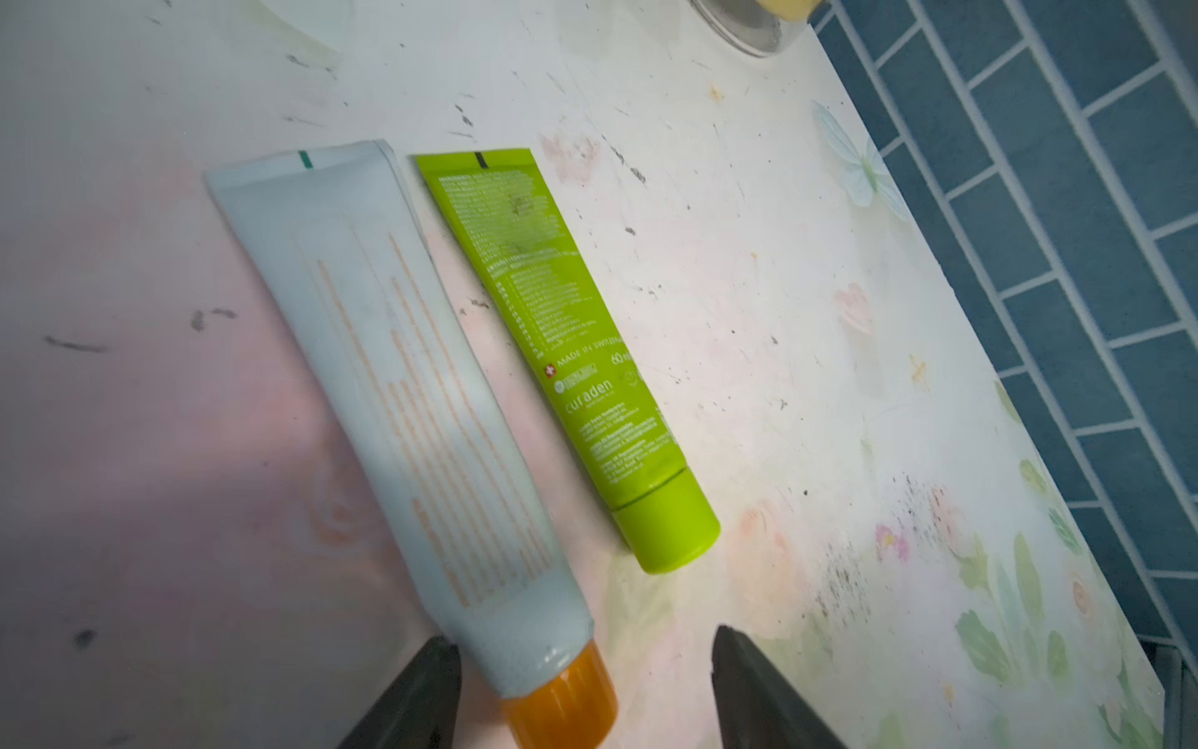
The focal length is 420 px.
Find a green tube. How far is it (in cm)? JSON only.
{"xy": [564, 363], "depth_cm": 13.6}
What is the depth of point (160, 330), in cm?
10.1
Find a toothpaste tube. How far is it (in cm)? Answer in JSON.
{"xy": [414, 402], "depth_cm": 11.2}
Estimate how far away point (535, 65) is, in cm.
19.1
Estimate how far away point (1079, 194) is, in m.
0.321
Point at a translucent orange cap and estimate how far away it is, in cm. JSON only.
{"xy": [561, 700], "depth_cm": 9.8}
